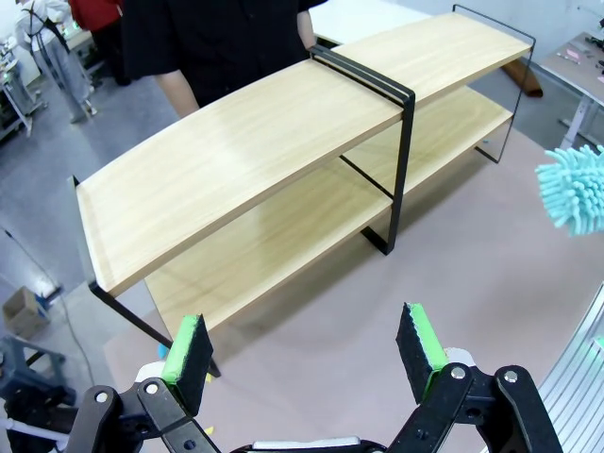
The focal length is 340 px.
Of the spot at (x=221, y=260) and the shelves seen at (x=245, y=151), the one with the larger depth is the spot at (x=221, y=260).
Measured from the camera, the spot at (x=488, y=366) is 51.0cm away.
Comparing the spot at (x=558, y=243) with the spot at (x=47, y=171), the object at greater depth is the spot at (x=47, y=171).
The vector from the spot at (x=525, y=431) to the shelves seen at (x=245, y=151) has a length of 36.8cm.
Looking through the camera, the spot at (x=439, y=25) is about 54.2cm away.
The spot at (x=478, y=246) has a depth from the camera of 64.6cm.
